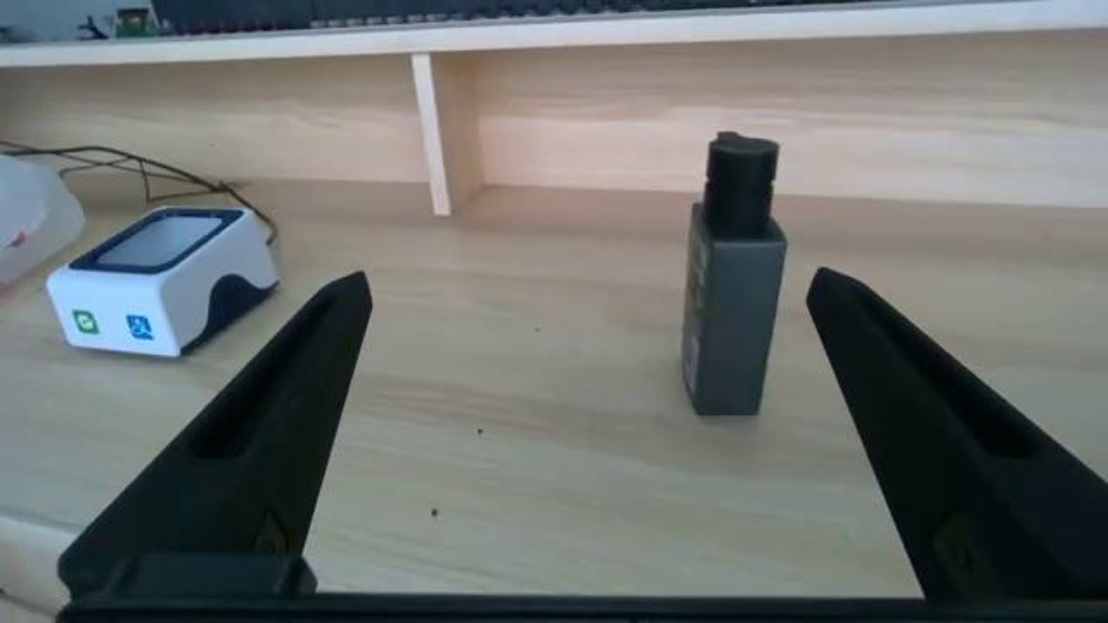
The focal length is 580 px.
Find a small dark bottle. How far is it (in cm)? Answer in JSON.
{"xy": [736, 239], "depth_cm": 25.7}
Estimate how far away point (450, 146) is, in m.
0.576
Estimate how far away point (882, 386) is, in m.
0.096
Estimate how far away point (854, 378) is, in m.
0.106
